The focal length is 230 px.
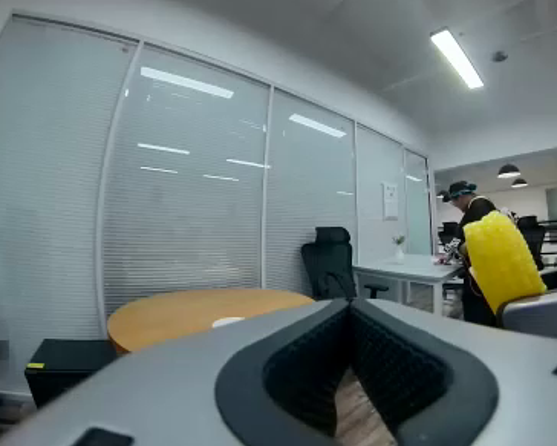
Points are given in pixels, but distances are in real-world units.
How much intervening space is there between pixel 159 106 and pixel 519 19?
12.868ft

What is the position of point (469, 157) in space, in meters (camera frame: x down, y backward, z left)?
(-1.025, -2.797, -3.051)

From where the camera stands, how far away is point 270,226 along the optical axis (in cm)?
183.9

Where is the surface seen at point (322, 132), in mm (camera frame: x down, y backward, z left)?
(-880, -2115, -397)

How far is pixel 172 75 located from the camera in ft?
4.79

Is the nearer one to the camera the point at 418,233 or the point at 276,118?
the point at 276,118

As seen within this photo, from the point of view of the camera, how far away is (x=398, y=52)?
2339 mm

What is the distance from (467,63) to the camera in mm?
1485

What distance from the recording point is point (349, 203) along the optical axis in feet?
7.45

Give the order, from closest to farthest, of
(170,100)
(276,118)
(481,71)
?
(170,100), (276,118), (481,71)

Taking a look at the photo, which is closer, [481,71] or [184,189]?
[184,189]

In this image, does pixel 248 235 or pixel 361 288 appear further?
pixel 361 288

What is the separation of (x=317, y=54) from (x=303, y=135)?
3.417ft

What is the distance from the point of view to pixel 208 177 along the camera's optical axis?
162.8cm

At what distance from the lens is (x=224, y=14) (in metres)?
1.58

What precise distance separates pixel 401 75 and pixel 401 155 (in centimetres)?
132.9

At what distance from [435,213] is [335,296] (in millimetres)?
2799

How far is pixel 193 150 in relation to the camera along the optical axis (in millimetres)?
1573

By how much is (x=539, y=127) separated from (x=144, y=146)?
4751 millimetres

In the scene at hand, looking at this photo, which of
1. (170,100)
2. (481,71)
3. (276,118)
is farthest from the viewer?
(481,71)

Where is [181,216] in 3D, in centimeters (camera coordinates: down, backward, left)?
(-3.0, -154.5, 63.5)

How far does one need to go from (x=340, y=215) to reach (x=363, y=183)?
1.707 feet

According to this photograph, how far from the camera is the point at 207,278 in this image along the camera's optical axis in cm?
162.1
